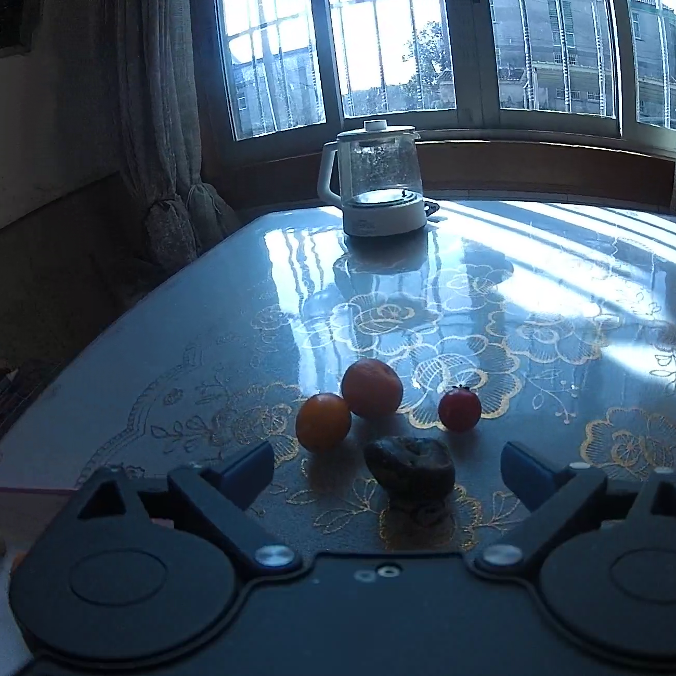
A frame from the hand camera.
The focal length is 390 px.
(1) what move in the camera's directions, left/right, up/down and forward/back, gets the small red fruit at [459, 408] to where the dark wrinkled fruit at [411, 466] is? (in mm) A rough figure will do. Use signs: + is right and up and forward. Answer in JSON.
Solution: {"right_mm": -32, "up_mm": -22, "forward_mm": -48}
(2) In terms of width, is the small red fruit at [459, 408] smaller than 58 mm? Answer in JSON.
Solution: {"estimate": true}
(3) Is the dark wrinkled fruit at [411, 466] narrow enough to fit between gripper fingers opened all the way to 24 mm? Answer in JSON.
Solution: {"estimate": false}
